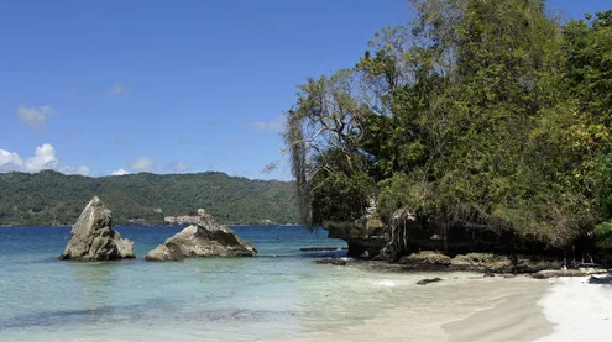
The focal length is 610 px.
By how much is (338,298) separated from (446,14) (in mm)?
18346

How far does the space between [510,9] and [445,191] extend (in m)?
10.1

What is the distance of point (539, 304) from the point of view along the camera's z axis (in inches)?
553

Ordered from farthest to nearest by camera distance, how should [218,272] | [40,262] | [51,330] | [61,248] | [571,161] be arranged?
[61,248], [40,262], [218,272], [571,161], [51,330]

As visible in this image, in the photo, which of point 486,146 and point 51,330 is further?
point 486,146

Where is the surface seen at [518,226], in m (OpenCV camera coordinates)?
(7.77, 2.04, 22.31)

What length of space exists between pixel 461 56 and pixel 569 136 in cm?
937

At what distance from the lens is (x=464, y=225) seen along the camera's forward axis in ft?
85.1

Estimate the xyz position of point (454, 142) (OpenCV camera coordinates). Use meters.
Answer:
(6.70, -1.28, 27.59)

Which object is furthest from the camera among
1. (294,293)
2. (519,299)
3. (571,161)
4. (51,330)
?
(571,161)

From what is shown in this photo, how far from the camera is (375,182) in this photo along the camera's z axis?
29842 mm

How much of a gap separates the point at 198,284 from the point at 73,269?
30.3 ft

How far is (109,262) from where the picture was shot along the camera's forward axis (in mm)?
31855

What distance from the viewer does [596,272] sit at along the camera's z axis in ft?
64.1

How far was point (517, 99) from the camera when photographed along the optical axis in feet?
89.7

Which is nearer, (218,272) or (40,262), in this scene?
(218,272)

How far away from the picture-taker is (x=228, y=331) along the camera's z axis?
1219 cm

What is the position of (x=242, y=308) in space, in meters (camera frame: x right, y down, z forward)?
(-1.63, 3.54, 15.50)

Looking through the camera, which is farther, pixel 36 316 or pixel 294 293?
pixel 294 293

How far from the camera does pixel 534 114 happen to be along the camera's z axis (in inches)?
1054

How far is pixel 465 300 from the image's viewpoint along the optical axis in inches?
621

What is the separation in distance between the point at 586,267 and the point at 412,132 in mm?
10550

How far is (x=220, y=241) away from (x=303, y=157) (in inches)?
339
